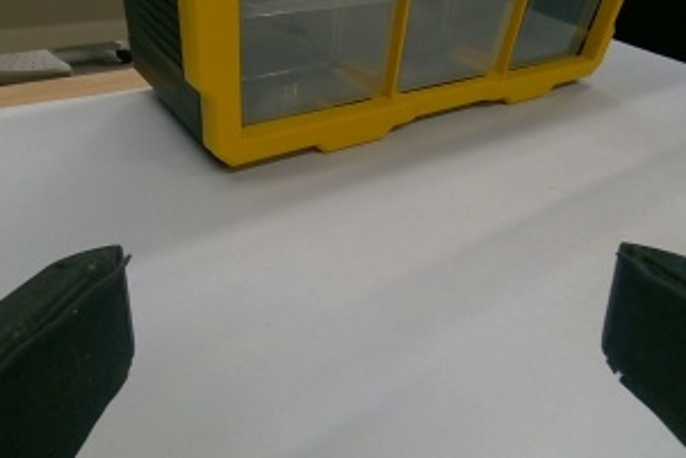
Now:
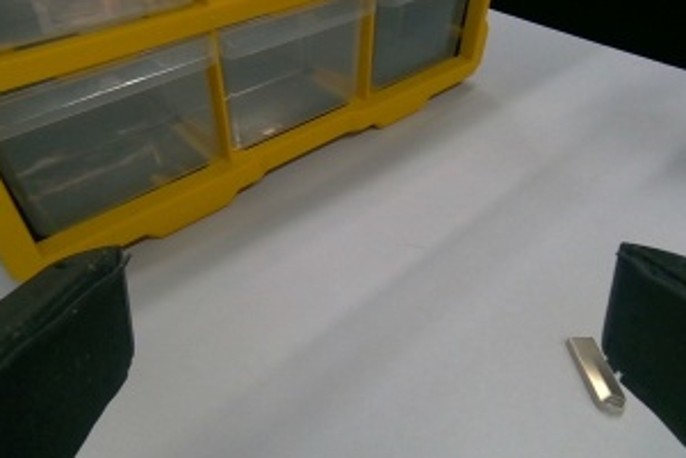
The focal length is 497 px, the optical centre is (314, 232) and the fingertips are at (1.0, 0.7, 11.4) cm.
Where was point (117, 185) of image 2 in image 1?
[293, 101]
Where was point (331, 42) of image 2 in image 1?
[475, 21]
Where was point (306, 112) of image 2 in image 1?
[453, 73]
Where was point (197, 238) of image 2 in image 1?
[355, 158]
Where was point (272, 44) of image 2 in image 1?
out of view
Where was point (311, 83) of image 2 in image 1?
[447, 58]
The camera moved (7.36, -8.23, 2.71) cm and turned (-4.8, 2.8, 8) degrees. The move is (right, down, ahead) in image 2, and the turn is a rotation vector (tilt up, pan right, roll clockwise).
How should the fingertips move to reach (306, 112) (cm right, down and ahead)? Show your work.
Same point in image 1: (453, 73)
Lens distortion: small
With the camera's turn undone = (453, 73) rotated by (4.8, -2.8, -8) degrees = (404, 11)
Shift in y = 11 − 112 = -101 px
Pixels from centre = 11 − 232 = -221 px
Depth = (focal length × move down − pixels from centre × move ahead) / shift = (497 × (-8.23) − (-221) × 2.71) / (-101) = (-4090.31 − (-598.91)) / (-101) = -3491.4 / (-101) = 34.6 cm
Right of the camera = (x − centre x) × depth / focal length = (306 − 314) × 34.6 / 497 = -0.6 cm
Down from the camera = (y − centre y) × depth / focal length = (112 − 232) × 34.6 / 497 = -8.4 cm
Offset = (right, down, depth) − fingertips = (-0.6, -8.4, 34.6) − (1.0, 0.7, 11.4) = (-1.6, -9.1, 23.2) cm
Is that point where the fingertips would close? no
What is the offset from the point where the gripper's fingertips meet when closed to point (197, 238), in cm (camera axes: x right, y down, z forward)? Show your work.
Same point in image 1: (355, 158)
Lens distortion: small
With the camera's turn undone = (355, 158) rotated by (4.8, -2.8, -8) degrees = (317, 112)
Shift in y = 112 − 238 = -126 px
Pixels from centre = 112 − 232 = -120 px
Depth = (focal length × move down − pixels from centre × move ahead) / shift = (497 × (-8.23) − (-120) × 2.71) / (-126) = (-4090.31 − (-325.2)) / (-126) = -3765.11 / (-126) = 29.9 cm
Right of the camera = (x − centre x) × depth / focal length = (197 − 314) × 29.9 / 497 = -7.0 cm
Down from the camera = (y − centre y) × depth / focal length = (238 − 232) × 29.9 / 497 = 0.4 cm
Offset = (right, down, depth) − fingertips = (-7.0, 0.4, 29.9) − (1.0, 0.7, 11.4) = (-8.0, -0.3, 18.5) cm
Is that point where the fingertips would close? no
